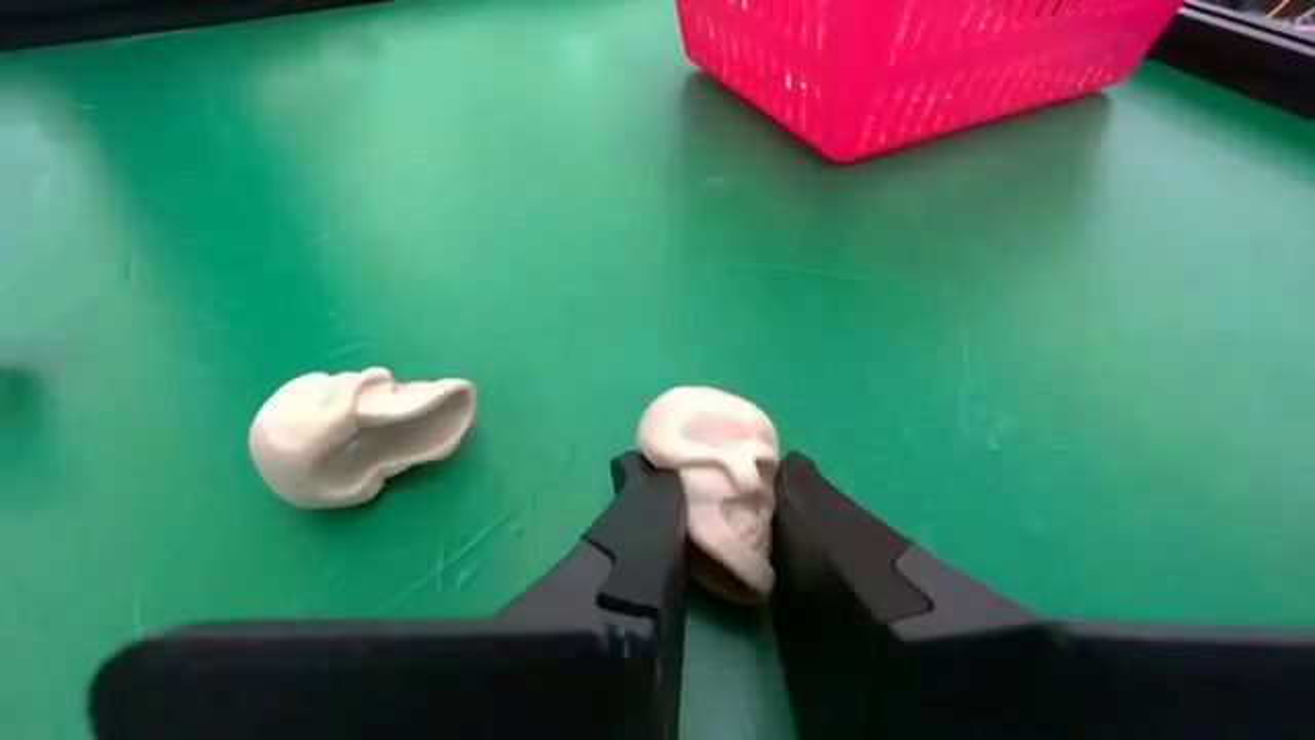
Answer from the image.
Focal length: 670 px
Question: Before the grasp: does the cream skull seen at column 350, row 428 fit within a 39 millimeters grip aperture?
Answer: yes

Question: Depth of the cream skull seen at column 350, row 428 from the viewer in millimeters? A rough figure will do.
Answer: 108

